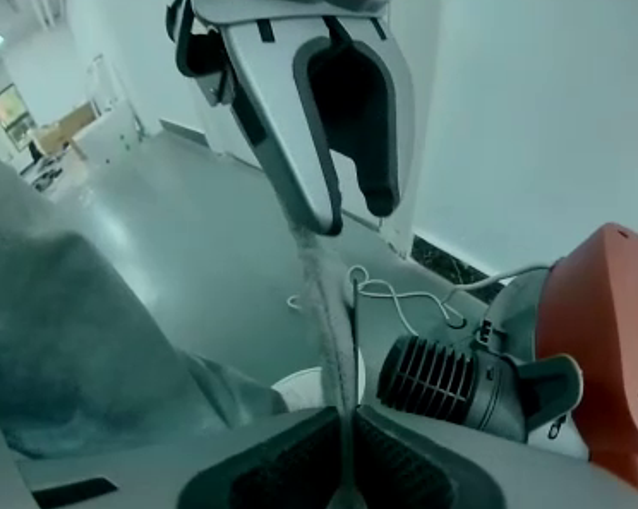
**Question:** Order the inlet at 455,381 and point 228,317 by distance to the camera: which is closest?
**Answer:** the inlet at 455,381

**Question:** Quick check: how far is the inlet at 455,381 from point 431,227, in cm?
**Answer:** approx. 51.2 centimeters

**Question:** Ranking point 445,245 and point 398,422 by distance from the camera, which comes out farther?
**Answer:** point 445,245

**Question:** Straight-line distance, point 398,422 to point 398,122, in cm?
**Answer:** approx. 15.6 centimeters

**Question:** Point 306,55 — depth, in cm?
**Answer:** approx. 11.0 centimeters

**Question:** Say the depth of point 398,122. (Unit: cm)
**Answer:** approx. 14.1 centimeters

